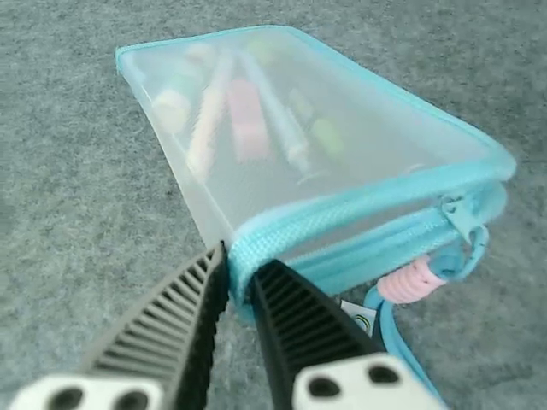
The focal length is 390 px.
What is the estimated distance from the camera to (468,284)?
0.201 m

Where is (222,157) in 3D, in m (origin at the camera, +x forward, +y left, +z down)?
(0.186, 0.022, -0.023)

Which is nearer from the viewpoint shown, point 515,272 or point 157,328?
point 157,328

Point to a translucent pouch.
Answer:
[308, 145]

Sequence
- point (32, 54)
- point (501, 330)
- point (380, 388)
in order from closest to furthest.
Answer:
point (380, 388) < point (501, 330) < point (32, 54)

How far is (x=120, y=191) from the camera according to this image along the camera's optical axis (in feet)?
0.711

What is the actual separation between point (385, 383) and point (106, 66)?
262 mm

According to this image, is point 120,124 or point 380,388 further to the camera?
point 120,124

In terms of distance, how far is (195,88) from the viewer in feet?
0.722

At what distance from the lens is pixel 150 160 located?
0.746ft

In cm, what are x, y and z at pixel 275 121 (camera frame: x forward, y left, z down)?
(20.6, -0.4, -4.5)

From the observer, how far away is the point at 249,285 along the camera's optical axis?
11.5cm

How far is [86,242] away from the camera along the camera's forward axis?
0.663ft

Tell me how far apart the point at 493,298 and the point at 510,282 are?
0.014 m

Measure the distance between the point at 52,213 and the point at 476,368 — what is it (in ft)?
0.744

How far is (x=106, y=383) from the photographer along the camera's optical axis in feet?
0.239

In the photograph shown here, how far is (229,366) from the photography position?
0.583ft

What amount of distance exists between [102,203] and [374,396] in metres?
0.184

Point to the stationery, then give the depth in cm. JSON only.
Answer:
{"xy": [249, 120], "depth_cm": 20.5}
